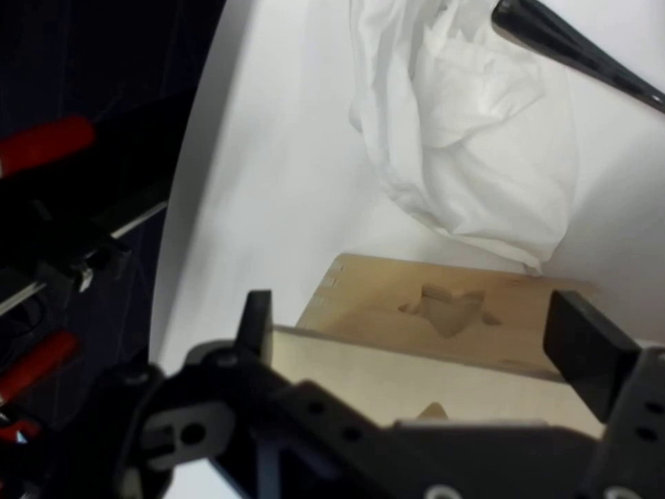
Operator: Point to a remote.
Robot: not in frame
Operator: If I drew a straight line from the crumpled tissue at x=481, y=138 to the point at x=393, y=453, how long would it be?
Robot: 18.3 centimeters
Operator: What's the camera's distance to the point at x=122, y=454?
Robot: 8.4 centimeters
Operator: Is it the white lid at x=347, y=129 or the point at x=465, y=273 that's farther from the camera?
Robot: not in the image
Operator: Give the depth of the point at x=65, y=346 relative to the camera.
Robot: 44.3 centimeters
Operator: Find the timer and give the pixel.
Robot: not in the image
